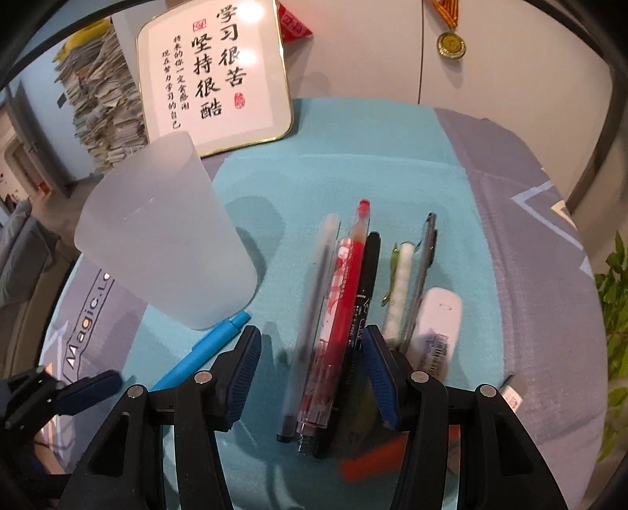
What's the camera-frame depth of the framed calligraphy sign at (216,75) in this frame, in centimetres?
19.5

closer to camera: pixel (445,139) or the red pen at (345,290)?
red pen at (345,290)

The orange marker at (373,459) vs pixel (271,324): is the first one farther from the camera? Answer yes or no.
no

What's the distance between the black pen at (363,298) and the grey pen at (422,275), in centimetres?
4.3

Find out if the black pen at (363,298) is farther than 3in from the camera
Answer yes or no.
yes

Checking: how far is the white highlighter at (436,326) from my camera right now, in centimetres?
10.8

